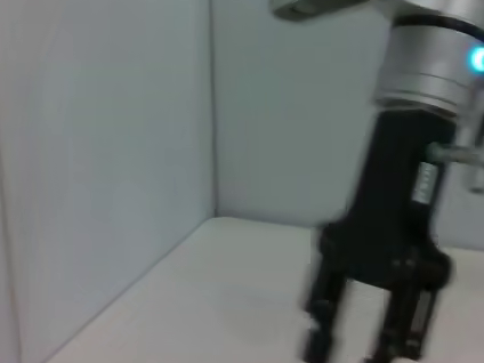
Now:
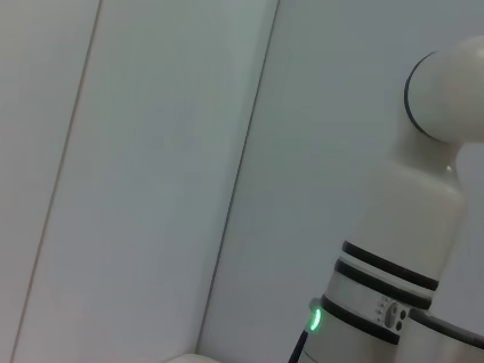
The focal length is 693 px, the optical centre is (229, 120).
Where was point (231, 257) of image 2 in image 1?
[230, 115]
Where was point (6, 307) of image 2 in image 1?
out of view
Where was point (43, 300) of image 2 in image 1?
[34, 248]
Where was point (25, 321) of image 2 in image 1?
[21, 275]
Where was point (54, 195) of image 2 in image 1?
[3, 143]
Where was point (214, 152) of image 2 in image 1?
[179, 15]
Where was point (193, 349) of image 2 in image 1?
[212, 213]
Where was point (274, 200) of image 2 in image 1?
[260, 45]
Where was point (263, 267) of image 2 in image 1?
[266, 118]
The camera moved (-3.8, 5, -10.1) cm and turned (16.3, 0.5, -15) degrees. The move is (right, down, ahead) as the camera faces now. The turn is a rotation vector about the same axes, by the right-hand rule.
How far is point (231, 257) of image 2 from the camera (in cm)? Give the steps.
In image 1: (230, 115)
Lens distortion: small
With the camera's turn undone = (230, 115) rotated by (-16.3, -0.5, 15) degrees = (199, 315)
Disparity in y = 315 - 257 = 58 px
Pixels from centre = 315 - 120 = 195 px
Depth = (focal length · move down - pixels from centre · move ahead) / disparity = (693 · 5 - 195 · (-10.1)) / 58 = (3465 - (-1969.5)) / 58 = 5434.5 / 58 = 93.7 cm
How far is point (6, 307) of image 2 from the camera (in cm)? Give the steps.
In image 1: out of view, so can't triangulate
Estimated depth ≈ 56.3 cm
